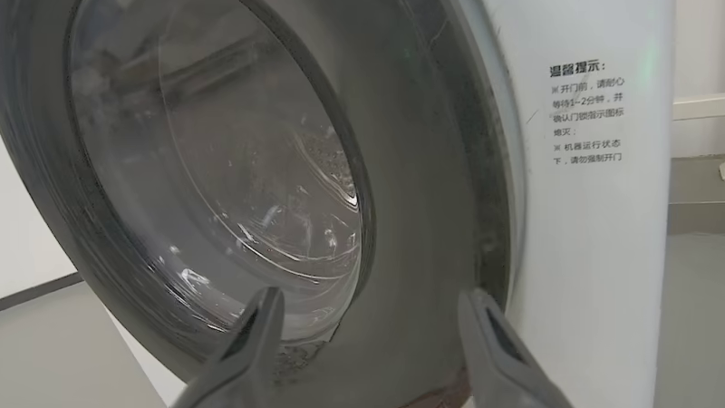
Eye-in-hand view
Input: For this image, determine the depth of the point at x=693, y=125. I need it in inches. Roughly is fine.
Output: 42 in.
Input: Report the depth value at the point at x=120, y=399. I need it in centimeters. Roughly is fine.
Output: 93 cm.
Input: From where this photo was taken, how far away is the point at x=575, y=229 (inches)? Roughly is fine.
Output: 9 in.
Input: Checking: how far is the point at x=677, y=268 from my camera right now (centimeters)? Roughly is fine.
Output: 85 cm.
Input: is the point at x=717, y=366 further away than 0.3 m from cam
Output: Yes.
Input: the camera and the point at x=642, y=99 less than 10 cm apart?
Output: No.
